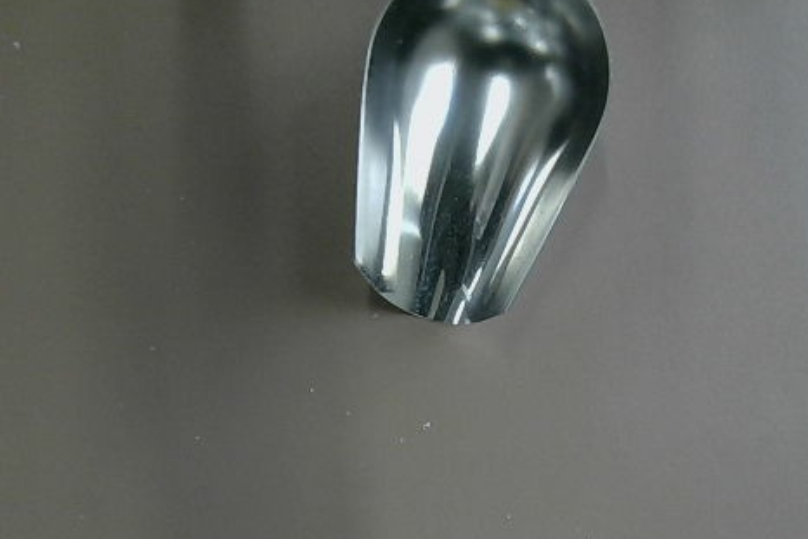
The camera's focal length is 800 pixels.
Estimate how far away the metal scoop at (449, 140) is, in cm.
31.9
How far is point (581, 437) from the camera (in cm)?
35.6
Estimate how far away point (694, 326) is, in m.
0.357
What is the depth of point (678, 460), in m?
0.357
